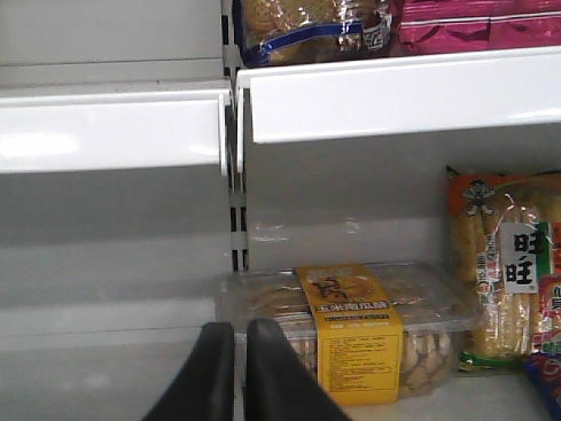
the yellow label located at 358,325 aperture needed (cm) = 7
